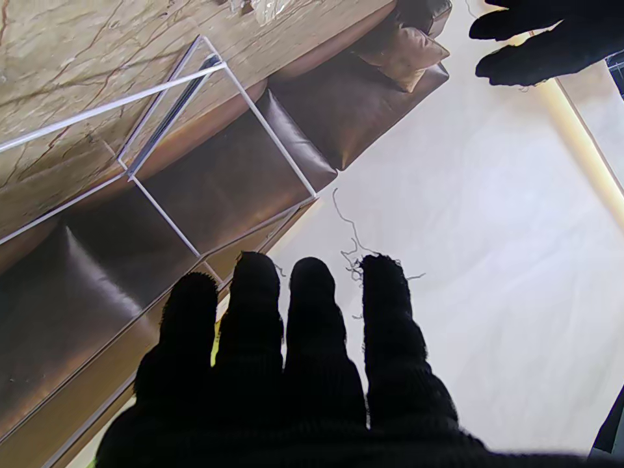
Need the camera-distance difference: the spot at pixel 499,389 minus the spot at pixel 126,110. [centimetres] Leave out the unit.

38.8

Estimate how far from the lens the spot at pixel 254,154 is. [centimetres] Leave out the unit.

61.1

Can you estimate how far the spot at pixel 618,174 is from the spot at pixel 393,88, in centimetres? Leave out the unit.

66.0

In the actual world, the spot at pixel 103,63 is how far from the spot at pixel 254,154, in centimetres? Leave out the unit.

37.6

